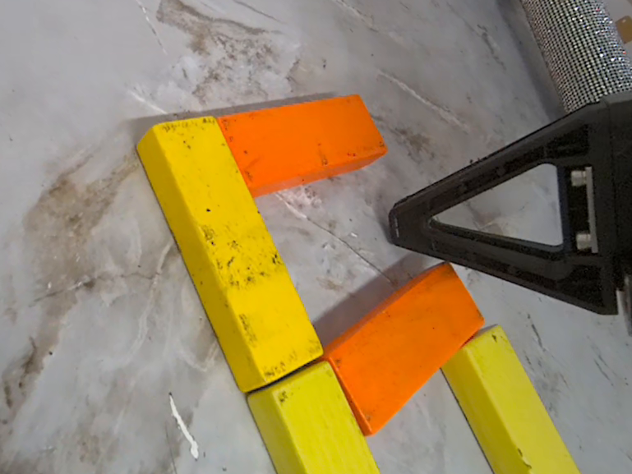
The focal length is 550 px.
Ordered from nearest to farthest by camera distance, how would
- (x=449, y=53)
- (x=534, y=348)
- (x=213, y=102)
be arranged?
(x=213, y=102) < (x=534, y=348) < (x=449, y=53)

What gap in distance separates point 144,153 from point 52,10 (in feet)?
0.213

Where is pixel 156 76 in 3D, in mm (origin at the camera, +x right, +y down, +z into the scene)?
(-62, -60, 214)

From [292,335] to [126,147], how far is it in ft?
0.276

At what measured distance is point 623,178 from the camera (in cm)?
22.1

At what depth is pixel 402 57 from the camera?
346 mm

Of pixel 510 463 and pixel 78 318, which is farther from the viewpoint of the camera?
pixel 510 463

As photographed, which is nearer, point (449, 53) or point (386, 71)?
point (386, 71)

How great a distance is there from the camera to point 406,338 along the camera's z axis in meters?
0.230

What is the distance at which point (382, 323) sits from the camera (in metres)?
0.224

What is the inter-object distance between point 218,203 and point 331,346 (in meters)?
0.061

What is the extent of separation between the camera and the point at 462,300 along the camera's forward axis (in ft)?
0.863

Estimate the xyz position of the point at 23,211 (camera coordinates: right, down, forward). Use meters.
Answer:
(-0.089, -0.008, 0.154)

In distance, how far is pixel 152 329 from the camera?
0.560ft

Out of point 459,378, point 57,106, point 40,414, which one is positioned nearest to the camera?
point 40,414

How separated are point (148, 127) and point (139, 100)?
1.1cm

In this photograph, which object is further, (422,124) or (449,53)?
(449,53)

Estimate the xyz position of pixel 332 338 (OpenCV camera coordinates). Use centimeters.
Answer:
(0.4, 3.7, 22.4)

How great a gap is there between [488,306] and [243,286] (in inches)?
6.12

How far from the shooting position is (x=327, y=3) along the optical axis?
1.050 feet

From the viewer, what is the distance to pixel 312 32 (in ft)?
0.980

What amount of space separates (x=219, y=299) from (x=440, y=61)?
245 millimetres

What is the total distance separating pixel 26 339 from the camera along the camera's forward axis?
0.141 metres
